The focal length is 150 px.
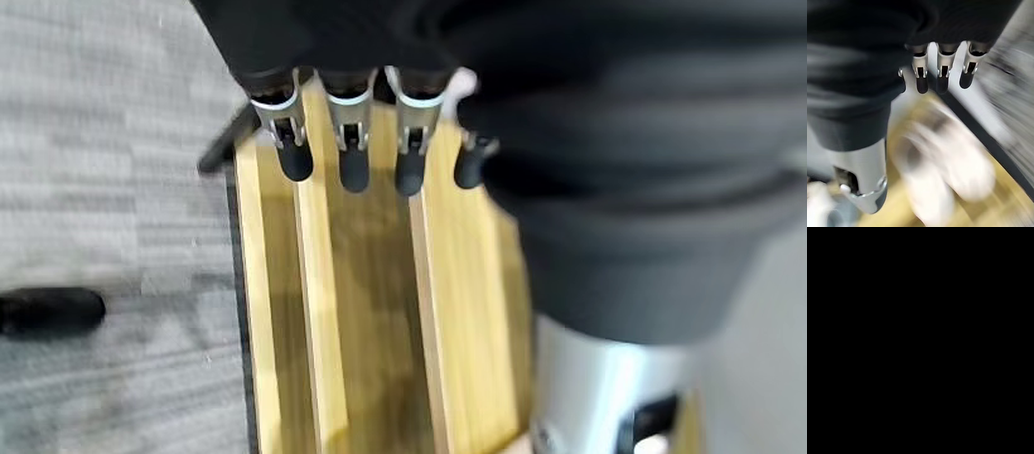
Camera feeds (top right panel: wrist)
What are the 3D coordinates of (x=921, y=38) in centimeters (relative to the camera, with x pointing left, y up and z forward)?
(0.0, 3.4, 6.8)

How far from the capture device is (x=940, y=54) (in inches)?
5.05

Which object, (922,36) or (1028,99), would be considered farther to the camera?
(1028,99)

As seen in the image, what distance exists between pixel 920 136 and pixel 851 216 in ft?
1.013

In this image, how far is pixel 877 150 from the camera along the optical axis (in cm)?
6.0

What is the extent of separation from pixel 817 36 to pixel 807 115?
2.5 cm

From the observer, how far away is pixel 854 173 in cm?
6.0

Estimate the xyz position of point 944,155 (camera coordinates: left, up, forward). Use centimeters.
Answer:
(-5.2, -9.3, 32.3)

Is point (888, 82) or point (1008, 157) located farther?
point (1008, 157)

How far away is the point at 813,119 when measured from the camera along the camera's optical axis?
1.87 inches

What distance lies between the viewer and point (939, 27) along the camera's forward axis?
6.3 cm

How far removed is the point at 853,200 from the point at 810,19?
75 mm

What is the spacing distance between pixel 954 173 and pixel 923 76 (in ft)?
0.685

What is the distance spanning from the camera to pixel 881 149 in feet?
0.208

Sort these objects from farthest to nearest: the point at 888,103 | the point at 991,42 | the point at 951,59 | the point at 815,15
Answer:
the point at 951,59
the point at 991,42
the point at 888,103
the point at 815,15

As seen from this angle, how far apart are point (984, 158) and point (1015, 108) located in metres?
0.672

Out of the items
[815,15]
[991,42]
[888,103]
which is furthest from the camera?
[991,42]

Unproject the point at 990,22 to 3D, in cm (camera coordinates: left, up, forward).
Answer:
(-3.0, 3.9, 6.8)

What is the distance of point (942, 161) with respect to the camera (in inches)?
12.52

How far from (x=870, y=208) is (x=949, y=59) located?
0.410 ft

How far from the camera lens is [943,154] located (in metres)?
0.326

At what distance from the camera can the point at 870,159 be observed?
60 millimetres

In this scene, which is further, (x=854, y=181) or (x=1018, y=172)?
(x=1018, y=172)
